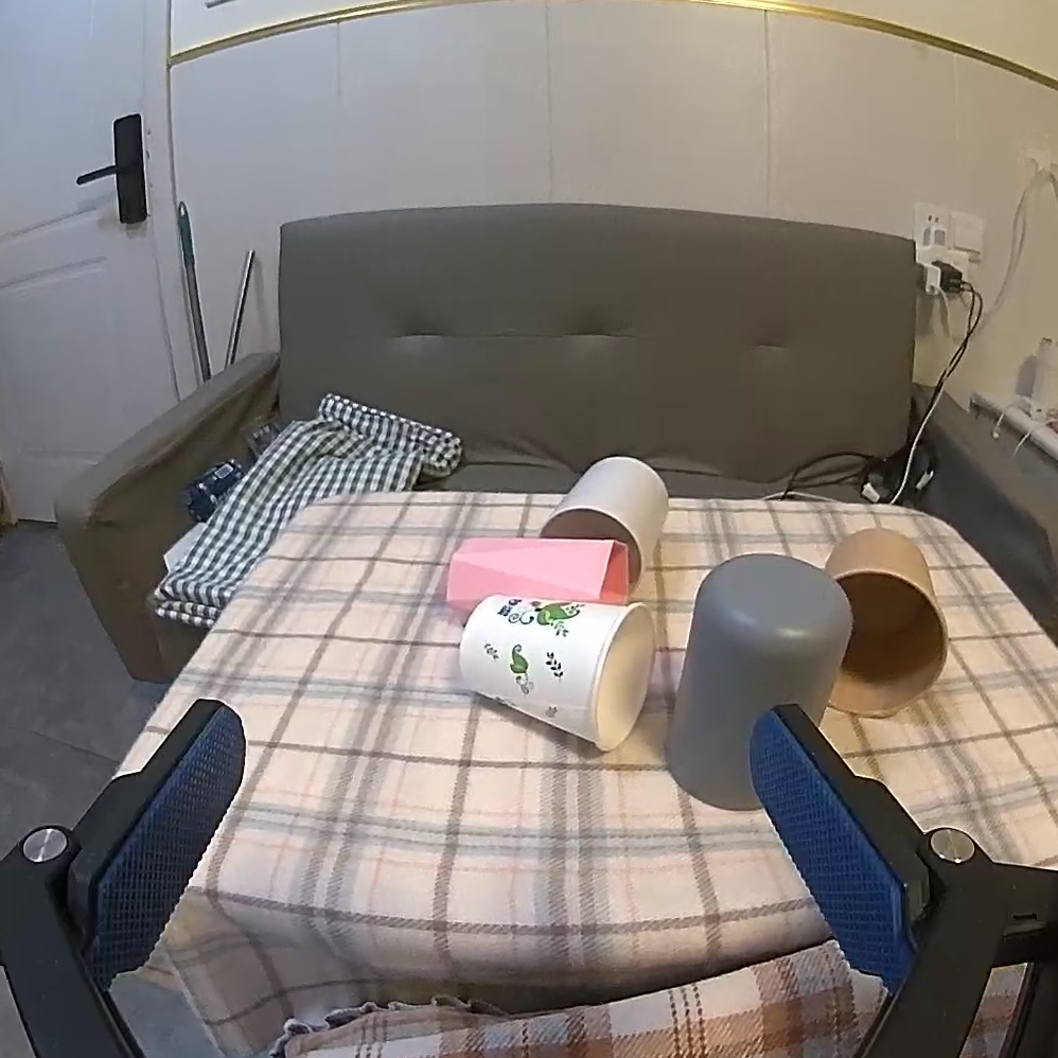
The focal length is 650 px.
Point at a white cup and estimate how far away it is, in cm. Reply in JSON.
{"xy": [569, 664], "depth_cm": 28.7}
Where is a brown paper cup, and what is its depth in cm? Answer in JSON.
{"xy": [899, 640], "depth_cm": 34.0}
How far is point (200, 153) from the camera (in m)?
1.115
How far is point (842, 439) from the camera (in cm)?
102.5
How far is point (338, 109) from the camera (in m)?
1.046
